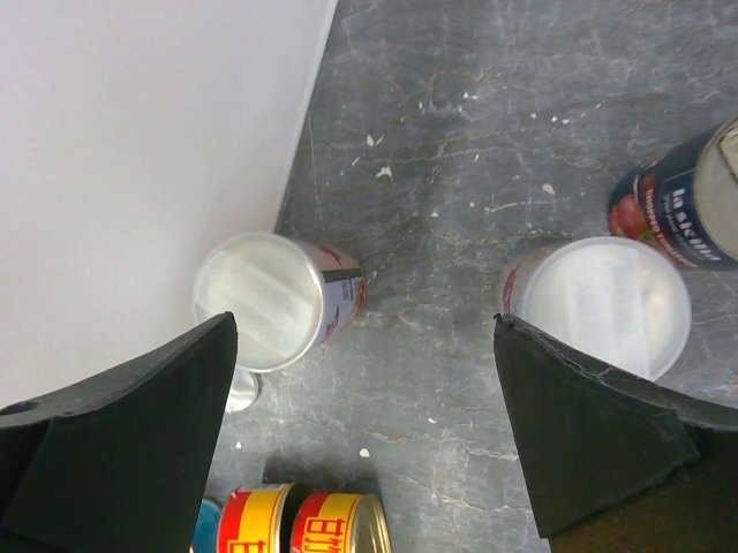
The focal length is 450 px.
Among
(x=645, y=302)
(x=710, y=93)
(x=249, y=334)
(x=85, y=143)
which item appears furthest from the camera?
(x=710, y=93)

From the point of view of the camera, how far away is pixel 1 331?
136mm

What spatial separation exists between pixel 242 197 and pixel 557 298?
0.595ft

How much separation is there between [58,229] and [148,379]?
86 millimetres

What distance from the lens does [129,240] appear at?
0.18 m

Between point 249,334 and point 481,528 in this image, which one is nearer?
point 249,334

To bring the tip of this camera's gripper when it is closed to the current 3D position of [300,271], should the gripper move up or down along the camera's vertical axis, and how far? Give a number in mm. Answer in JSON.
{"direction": "up", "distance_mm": 20}

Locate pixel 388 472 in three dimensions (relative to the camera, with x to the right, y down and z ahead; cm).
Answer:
(1.4, 14.1, 32.5)

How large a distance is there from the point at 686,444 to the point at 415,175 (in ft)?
0.89

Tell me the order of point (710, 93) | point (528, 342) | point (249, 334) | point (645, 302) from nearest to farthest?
point (528, 342) < point (645, 302) < point (249, 334) < point (710, 93)

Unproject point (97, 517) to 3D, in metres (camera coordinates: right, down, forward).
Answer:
(-0.045, 0.040, 0.074)

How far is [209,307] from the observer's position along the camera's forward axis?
8.26 inches

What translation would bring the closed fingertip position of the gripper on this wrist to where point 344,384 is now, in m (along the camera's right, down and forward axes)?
(-0.016, 0.061, 0.179)

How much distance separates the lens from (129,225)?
17.8 cm

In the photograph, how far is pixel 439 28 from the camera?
309 millimetres

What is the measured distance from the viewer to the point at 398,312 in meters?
0.32

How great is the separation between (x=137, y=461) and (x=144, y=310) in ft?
0.43

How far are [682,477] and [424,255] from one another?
0.26 metres

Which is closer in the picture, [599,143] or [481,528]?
[599,143]

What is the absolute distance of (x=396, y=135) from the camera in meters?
0.32

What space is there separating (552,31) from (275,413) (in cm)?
33.1

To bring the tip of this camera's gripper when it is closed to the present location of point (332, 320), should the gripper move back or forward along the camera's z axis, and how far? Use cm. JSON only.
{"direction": "forward", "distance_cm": 7.7}

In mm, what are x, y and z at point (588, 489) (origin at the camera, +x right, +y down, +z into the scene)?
(43, 41, 87)

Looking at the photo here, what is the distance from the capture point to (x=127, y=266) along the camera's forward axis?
0.599 feet

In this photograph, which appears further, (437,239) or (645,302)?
(437,239)

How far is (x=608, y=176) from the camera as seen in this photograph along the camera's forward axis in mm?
295

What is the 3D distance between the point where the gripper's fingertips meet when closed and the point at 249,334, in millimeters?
80
